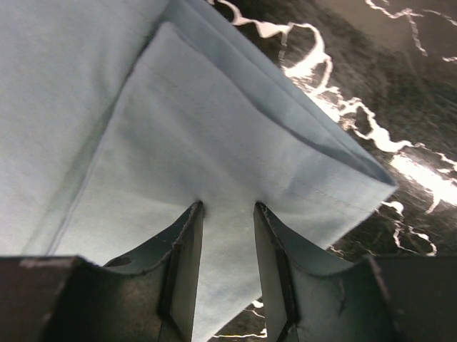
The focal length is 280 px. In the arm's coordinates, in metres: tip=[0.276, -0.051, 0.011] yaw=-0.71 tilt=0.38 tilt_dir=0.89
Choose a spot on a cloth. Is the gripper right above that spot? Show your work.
Cloth: pixel (141, 110)
Where the gripper would land: (228, 205)
Error right in the image ≈ -0.038 m
Error up in the image ≈ 0.054 m
Image right, in the arm's axes = (cos(yaw), sin(yaw)) = (cos(-0.71), sin(-0.71)) = (0.758, -0.652)
Image up, in the arm's axes = (-sin(yaw), cos(yaw)) = (0.652, 0.758)
Move = error right × image right + error up × image up = -0.038 × (0.758, -0.652) + 0.054 × (0.652, 0.758) = (0.006, 0.066) m
Target = tip + move = (0.276, -0.051) + (0.006, 0.066) = (0.282, 0.015) m
Length of the move = √(0.006² + 0.066²) = 0.066 m
Lined up (within 0.02 m)? 0.066 ≥ 0.02, so no
